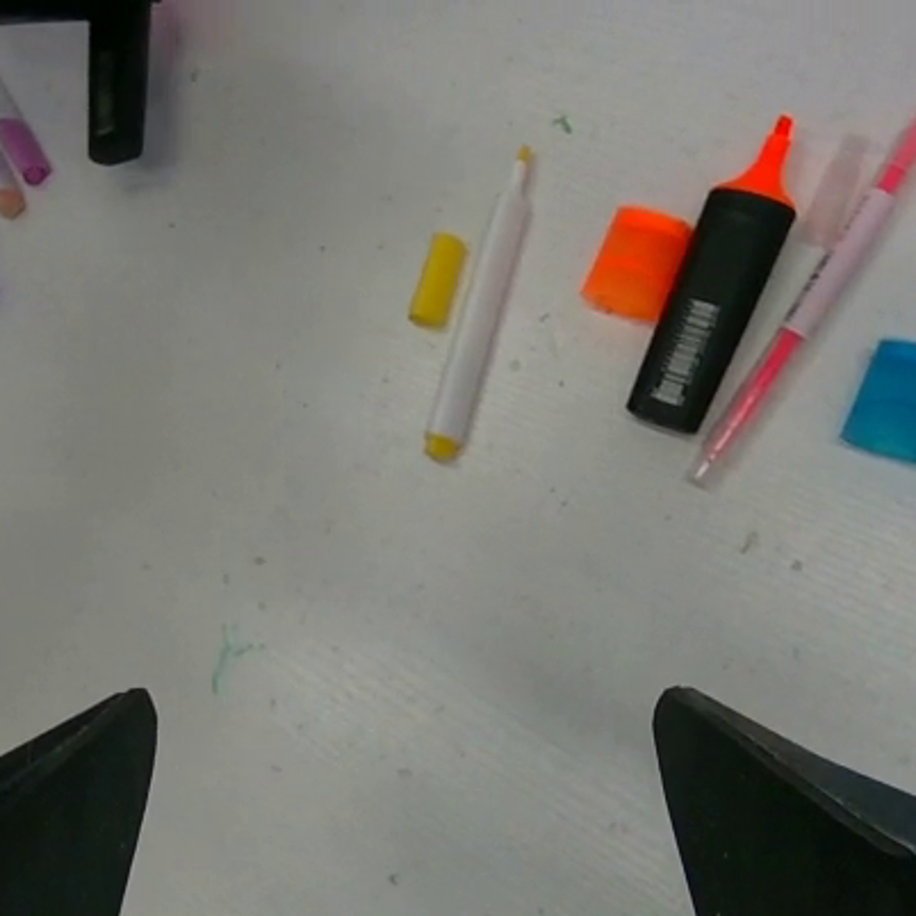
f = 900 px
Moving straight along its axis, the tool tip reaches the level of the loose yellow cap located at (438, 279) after 19.3 cm.
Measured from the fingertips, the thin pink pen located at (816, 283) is 19.9 cm away.
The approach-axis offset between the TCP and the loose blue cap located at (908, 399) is 11.5 cm.
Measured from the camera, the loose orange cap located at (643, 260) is 28.2 cm away.
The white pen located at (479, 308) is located 19.1 cm from the end effector's fingertips.
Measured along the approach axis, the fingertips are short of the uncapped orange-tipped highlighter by 15.3 cm.
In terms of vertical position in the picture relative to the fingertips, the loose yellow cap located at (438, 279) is further up.
